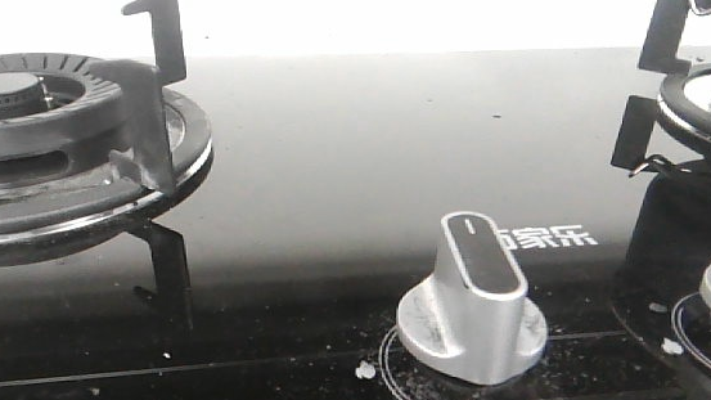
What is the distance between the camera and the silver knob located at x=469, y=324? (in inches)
6.3 inches
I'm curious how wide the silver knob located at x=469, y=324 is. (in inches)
1.4 inches
